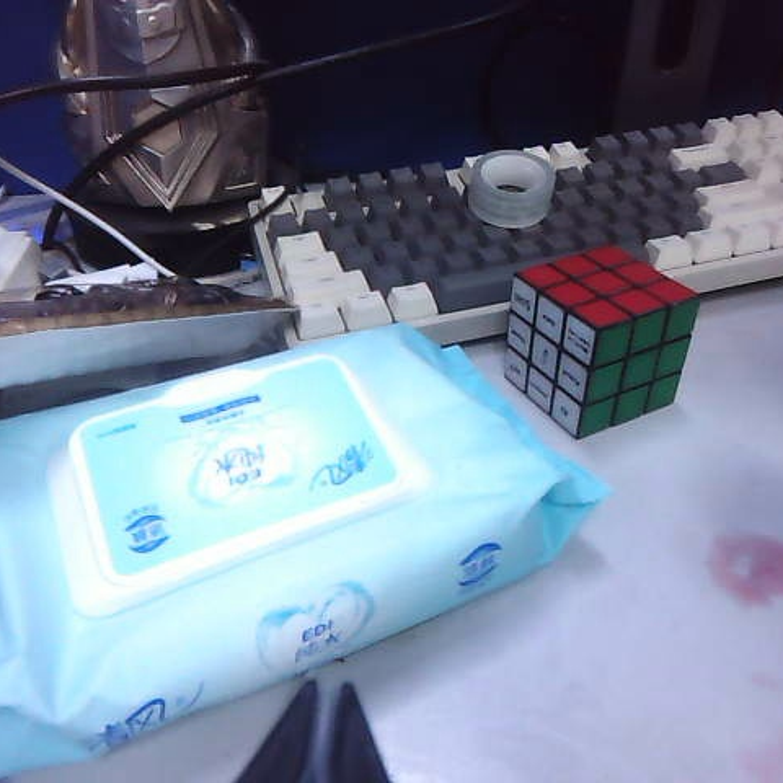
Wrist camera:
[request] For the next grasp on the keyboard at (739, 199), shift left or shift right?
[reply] right
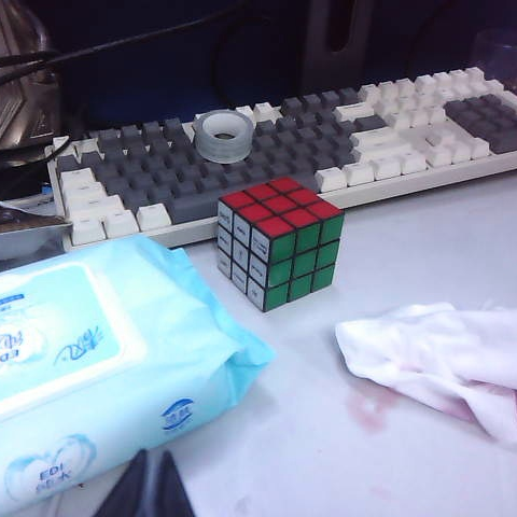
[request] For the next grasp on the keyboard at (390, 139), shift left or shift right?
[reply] right
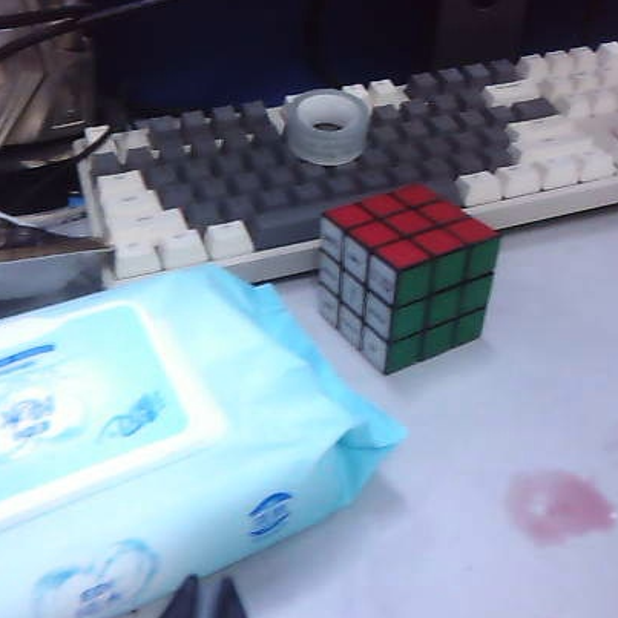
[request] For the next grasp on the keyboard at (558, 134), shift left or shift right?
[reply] right
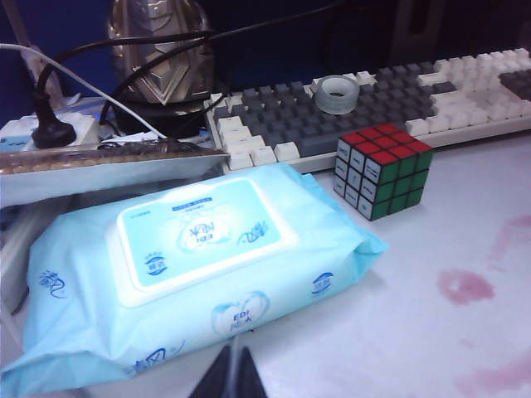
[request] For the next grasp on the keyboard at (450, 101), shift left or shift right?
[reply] right
